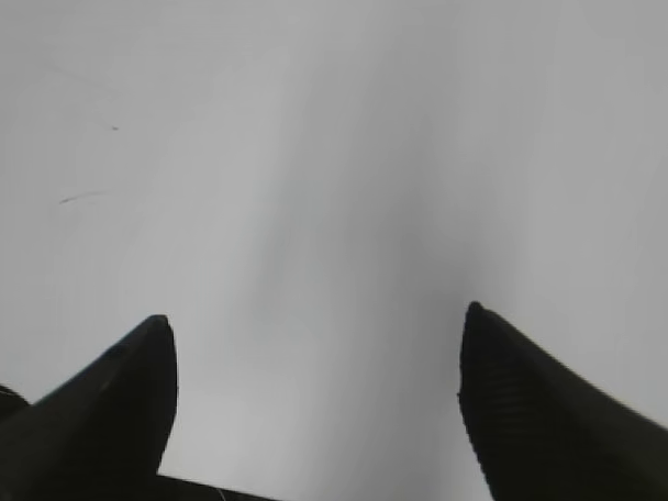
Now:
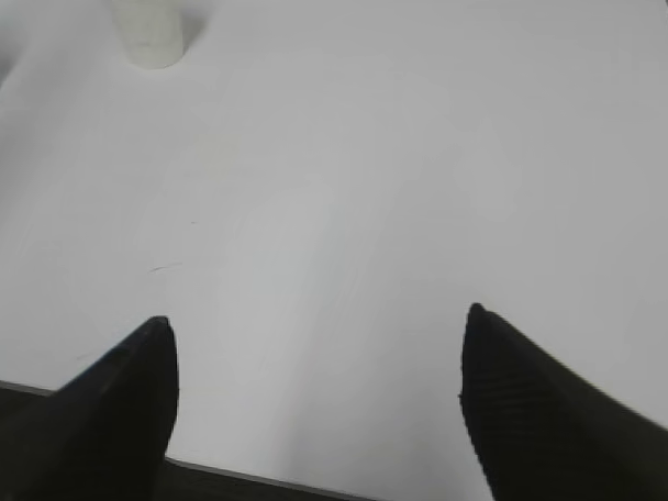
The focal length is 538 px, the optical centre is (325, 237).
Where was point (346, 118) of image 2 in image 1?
out of view
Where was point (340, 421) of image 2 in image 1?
[307, 433]
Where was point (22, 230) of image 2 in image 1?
out of view
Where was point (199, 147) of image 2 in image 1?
[141, 11]
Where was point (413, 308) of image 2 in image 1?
[416, 288]
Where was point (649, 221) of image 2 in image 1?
out of view
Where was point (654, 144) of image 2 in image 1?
out of view
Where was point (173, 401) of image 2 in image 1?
on the gripper
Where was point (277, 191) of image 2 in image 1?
[251, 96]
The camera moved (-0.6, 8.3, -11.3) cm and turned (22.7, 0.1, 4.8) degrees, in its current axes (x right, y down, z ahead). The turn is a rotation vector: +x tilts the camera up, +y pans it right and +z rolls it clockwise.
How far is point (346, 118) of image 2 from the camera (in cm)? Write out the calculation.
Match in image 1: out of view, so can't triangulate
Depth: about 47.1 cm
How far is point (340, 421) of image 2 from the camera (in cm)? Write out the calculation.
Match in image 1: (307, 433)
Lens distortion: small
Corrected for the turn = (307, 433) rotated by (-22.7, -0.1, -4.8) degrees = (333, 735)
Shift in y = 735 - 421 = 314 px
Pixels from centre = 735 - 237 = 498 px
Depth = (focal length * move down - pixels from centre * move ahead) / shift = (538 * 8.3 - 498 * (-11.3)) / 314 = (4465.4 - (-5627.4)) / 314 = 10092.8 / 314 = 32.1 cm
